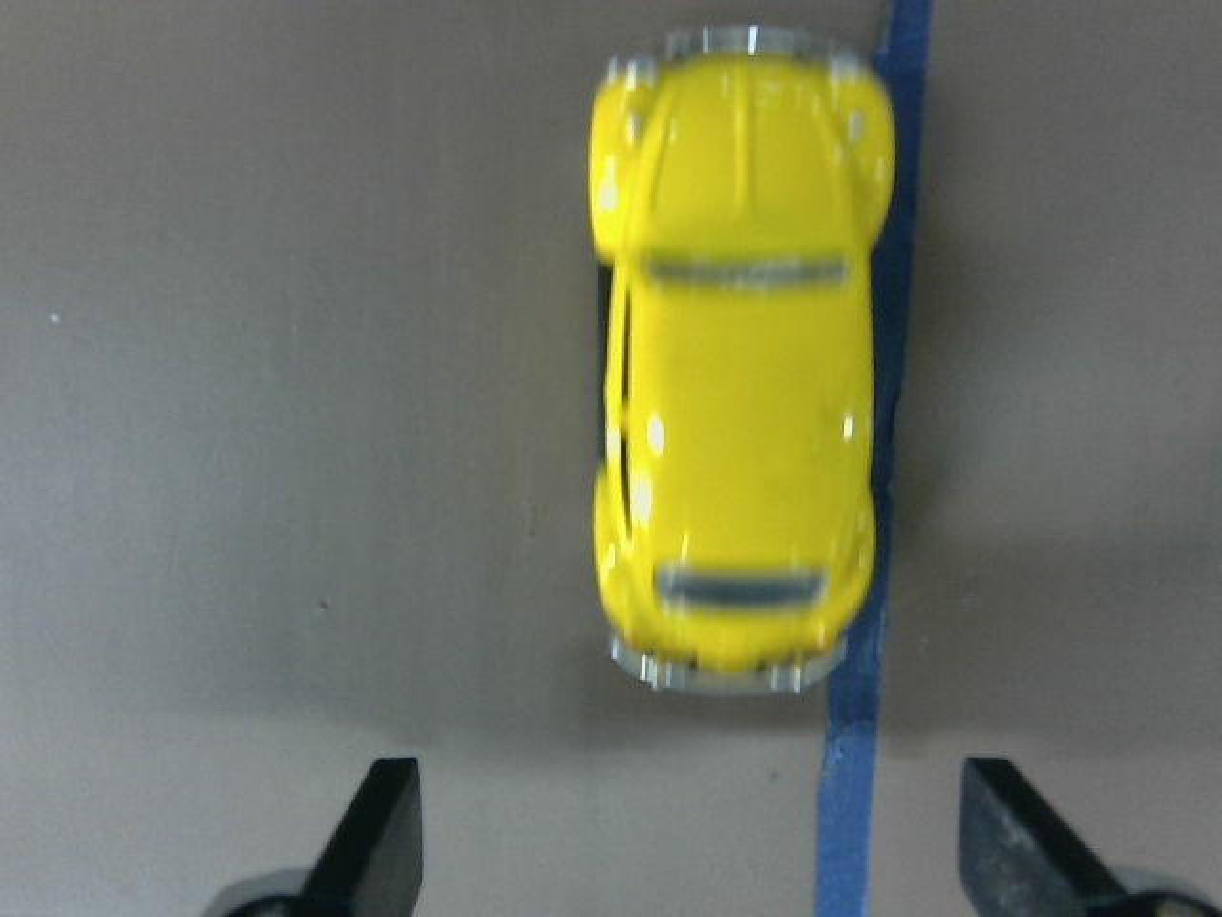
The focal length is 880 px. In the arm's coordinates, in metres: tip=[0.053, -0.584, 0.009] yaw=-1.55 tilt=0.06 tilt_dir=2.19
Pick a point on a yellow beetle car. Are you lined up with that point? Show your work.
Yellow beetle car: at (745, 148)
Spot straight below the gripper: (682, 740)
Offset right in the picture ≈ 0.008 m
Offset up in the picture ≈ 0.108 m
Picture right, in the arm's axes = (cos(yaw), sin(yaw)) = (cos(-1.55), sin(-1.55)) = (0.021, -1.000)
Picture up, in the arm's axes = (-sin(yaw), cos(yaw)) = (1.000, 0.021)
Move = offset right · picture right + offset up · picture up = 0.008 · (0.021, -1.000) + 0.108 · (1.000, 0.021) = (0.108, -0.006) m
New position = tip + move = (0.053, -0.584) + (0.108, -0.006) = (0.161, -0.590) m
Distance to move = √(0.108² + (-0.006)²) = 0.108 m
Lined up (within 0.02 m)? 0.108 ≥ 0.02, so no
